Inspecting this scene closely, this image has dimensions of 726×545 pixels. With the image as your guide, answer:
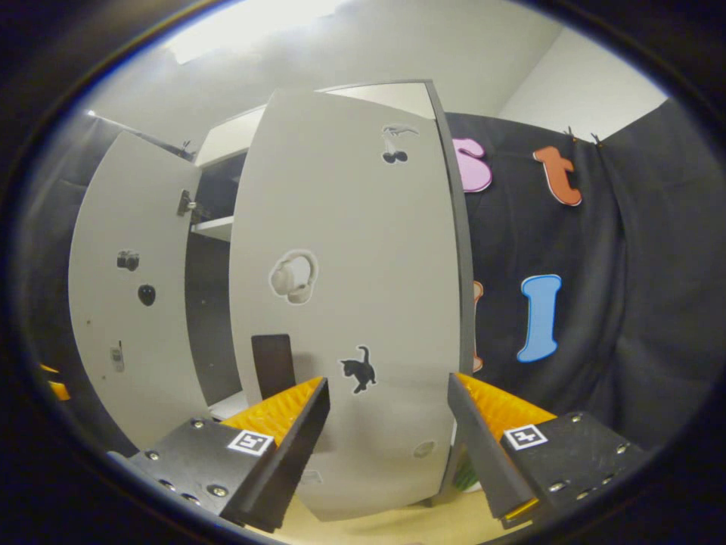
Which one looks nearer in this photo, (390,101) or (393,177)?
(393,177)

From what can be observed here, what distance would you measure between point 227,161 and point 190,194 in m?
0.111

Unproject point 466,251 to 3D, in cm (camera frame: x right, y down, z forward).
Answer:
(13.5, -3.2, 29.6)

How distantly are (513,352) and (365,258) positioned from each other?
69.4 cm

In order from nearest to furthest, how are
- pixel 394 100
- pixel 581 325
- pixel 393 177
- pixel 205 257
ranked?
pixel 393 177
pixel 394 100
pixel 205 257
pixel 581 325

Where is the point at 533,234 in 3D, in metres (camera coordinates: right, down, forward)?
(0.547, -0.146, 0.635)

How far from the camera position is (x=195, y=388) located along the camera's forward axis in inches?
13.84

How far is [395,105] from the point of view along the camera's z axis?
35.1cm

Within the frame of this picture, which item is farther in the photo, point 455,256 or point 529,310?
point 529,310

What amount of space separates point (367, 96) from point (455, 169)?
26.8 cm

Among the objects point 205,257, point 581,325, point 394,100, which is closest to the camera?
point 394,100

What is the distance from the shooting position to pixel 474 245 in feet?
2.197

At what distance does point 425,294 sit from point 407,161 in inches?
7.60

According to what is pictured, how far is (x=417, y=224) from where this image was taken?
0.902ft

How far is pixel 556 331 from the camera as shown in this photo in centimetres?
60.9

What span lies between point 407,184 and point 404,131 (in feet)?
0.337

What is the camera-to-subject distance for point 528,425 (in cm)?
6.1

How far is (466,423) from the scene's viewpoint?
0.093m

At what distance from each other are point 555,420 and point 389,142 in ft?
1.121

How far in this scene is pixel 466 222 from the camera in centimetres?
30.3

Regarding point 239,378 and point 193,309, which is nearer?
point 193,309

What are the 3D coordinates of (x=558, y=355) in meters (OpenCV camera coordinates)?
(0.683, 0.332, 0.602)

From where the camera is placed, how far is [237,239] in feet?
0.665
